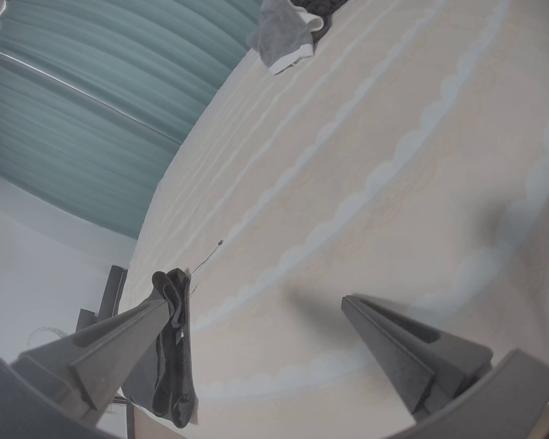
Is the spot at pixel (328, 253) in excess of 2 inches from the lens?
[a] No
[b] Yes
b
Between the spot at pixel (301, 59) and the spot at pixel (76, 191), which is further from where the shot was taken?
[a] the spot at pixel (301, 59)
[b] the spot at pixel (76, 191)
b
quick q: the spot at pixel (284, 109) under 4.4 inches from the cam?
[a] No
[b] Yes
a
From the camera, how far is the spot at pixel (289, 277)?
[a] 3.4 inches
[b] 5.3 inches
b
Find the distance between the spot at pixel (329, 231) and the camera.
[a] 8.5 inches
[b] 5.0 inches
b
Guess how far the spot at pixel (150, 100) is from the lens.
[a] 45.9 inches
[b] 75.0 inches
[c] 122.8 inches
a
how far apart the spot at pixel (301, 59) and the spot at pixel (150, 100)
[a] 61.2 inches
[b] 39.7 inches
a
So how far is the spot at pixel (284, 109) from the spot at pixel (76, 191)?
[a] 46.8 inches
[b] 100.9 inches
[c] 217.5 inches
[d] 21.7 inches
b
